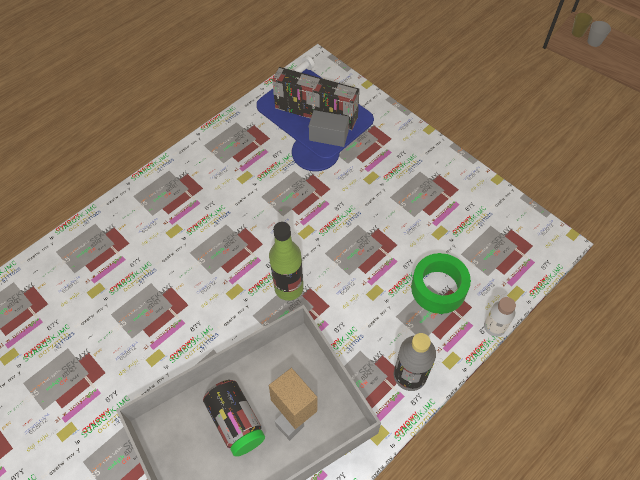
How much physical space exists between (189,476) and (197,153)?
0.715 meters

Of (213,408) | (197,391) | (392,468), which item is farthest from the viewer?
(392,468)

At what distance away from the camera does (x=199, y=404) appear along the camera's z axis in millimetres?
1205

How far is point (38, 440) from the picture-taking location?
46.40 inches

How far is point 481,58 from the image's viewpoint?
2.768 meters

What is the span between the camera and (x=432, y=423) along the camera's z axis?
199.9cm

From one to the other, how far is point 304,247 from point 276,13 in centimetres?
187.1

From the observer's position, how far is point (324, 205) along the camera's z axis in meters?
1.425

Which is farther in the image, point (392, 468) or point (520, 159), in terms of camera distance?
point (520, 159)

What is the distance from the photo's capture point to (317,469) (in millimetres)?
1124

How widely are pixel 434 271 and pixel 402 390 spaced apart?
0.857 feet

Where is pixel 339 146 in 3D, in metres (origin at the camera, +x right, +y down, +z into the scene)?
(0.040, -0.191, 1.326)

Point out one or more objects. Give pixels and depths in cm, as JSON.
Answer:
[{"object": "bottle", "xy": [500, 317], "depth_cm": 120.2}, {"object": "jar", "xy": [233, 417], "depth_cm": 112.3}]

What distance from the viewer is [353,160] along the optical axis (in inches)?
58.50

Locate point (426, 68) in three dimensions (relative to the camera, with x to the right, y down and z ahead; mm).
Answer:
(450, -725, 2743)

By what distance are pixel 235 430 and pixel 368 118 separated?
679mm

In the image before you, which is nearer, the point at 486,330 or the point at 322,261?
the point at 486,330

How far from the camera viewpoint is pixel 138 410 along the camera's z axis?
117.2cm
